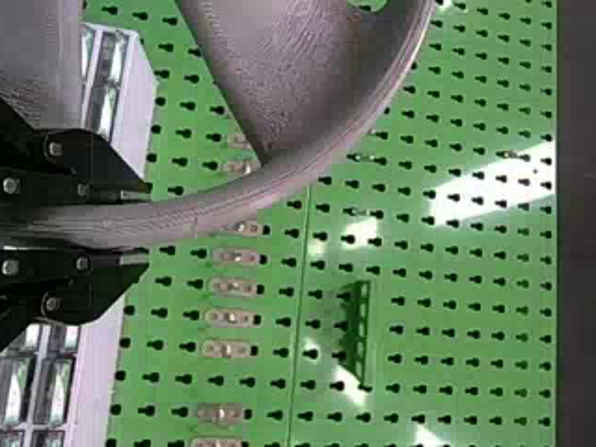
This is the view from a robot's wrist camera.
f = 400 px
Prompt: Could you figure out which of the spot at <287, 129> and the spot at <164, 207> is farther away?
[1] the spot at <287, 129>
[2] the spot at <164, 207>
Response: 1

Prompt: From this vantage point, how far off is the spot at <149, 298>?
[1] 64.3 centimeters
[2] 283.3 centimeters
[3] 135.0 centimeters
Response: 1

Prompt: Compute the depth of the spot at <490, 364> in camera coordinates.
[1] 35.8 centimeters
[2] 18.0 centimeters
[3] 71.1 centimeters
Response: 3

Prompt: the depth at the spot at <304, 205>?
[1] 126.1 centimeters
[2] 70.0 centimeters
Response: 2

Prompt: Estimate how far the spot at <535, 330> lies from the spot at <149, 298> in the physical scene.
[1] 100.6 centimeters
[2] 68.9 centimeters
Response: 2

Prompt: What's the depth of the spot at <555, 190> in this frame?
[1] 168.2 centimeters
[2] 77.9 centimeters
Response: 2

